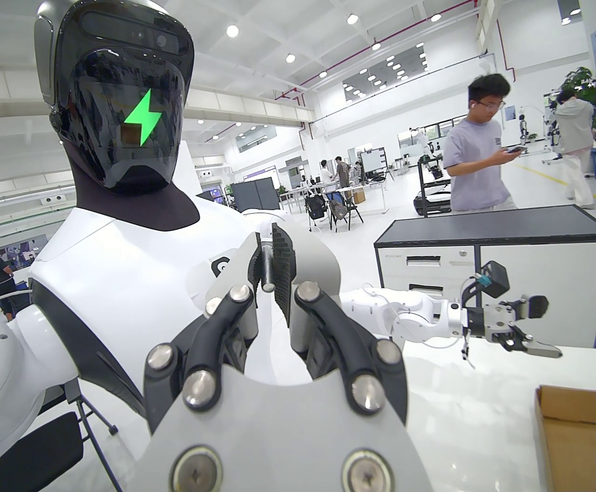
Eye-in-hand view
Q: Is the gap between the camera and pixel x=266, y=373 smaller than 0.6 m? True or false?
A: True
Q: How far from the camera would you say pixel x=362, y=249 is? Answer in a sentence.
A: Seen from the camera, pixel x=362, y=249 lies at a depth of 3.25 m.
Q: Is pixel x=482, y=457 more distant from the camera than 0.7 m? True or false?
A: False
Q: Tell me if pixel x=43, y=216 is beyond 9.7 m from the camera. True or false?
A: False
Q: What depth does the camera see pixel x=303, y=110 at? Tell me briefly.
A: The camera depth at pixel x=303, y=110 is 6.73 m.
Q: Where along the depth axis is pixel x=127, y=394, counting from the camera? Tell me briefly.
A: Pixel x=127, y=394 lies at roughly 0.24 m from the camera.
Q: From this vantage point, how far off is pixel x=42, y=134? Tell me briefly.
A: Measured from the camera, pixel x=42, y=134 is 3.90 m away.
